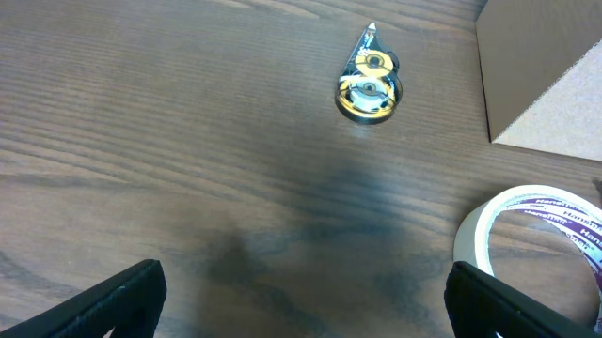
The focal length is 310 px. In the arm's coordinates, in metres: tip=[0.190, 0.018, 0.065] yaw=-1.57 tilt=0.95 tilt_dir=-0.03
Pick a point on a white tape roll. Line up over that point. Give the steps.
White tape roll: at (546, 202)
Spot straight below the gripper: (295, 299)
Offset right in the image ≈ 0.144 m
Offset up in the image ≈ 0.052 m
Image right, in the arm's axes = (cos(yaw), sin(yaw)) = (cos(-1.57), sin(-1.57)) = (0.001, -1.000)
Image up, in the arm's axes = (-sin(yaw), cos(yaw)) = (1.000, 0.001)
Move = offset right × image right + offset up × image up = 0.144 × (0.001, -1.000) + 0.052 × (1.000, 0.001) = (0.052, -0.144) m
Target = tip + move = (0.190, 0.018) + (0.052, -0.144) = (0.242, -0.126) m
Length of the move = √(0.052² + (-0.144)²) = 0.153 m
Lined up to begin with (within 0.02 m)? 0.153 ≥ 0.02, so no
